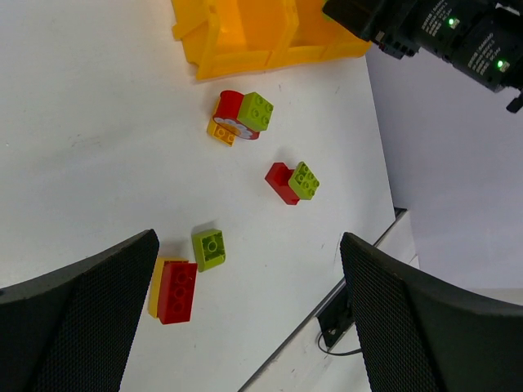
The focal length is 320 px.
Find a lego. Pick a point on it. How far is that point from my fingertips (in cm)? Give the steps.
Where the fingertips would meet: at (247, 236), depth ≈ 14.9 cm
Lego: at (207, 242), depth ≈ 38.6 cm
Ahead = object depth − fingertip depth = 38.6 − 14.9 = 23.7 cm
Right of the fingertips ≈ -5.7 cm
Down from the fingertips ≈ 3.6 cm
Straight-line distance = √(ahead² + right² + down²) = √(23.7² + (-5.7)² + 3.6²) = 24.6 cm
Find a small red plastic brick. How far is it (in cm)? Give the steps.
Location: (178, 277)
Edges: (172, 322), (180, 263)
Size in the image = √((180 − 172)² + (322 − 263)²) = 60 px
Physical size ≈ 6.2 cm
Depth = focal length × physical size ÷ size in the image = 320 × 6.2 ÷ 60 = 33.1 cm
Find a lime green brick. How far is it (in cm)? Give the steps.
Location: (255, 114)
Edges: (240, 107), (271, 116)
Size in the image = √((271 − 240)² + (116 − 107)²) = 32 px
Physical size ≈ 3.7 cm
Depth = focal length × physical size ÷ size in the image = 320 × 3.7 ÷ 32 = 37.0 cm
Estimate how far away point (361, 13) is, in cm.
33.0
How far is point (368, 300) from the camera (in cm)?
11.0
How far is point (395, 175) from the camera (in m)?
0.75
